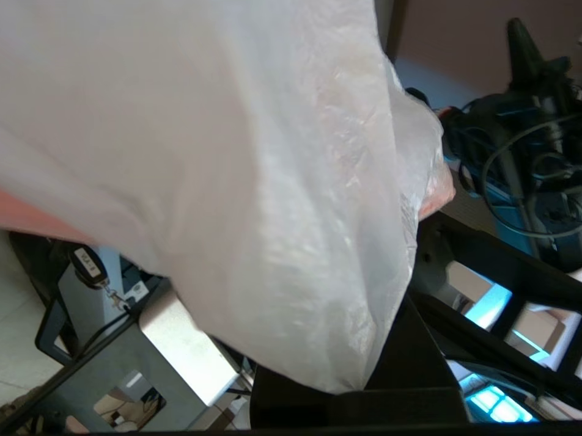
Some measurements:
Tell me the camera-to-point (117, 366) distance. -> 41.8 centimetres.
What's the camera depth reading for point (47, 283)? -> 60.2 centimetres.
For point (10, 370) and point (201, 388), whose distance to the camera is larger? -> Point (10, 370).
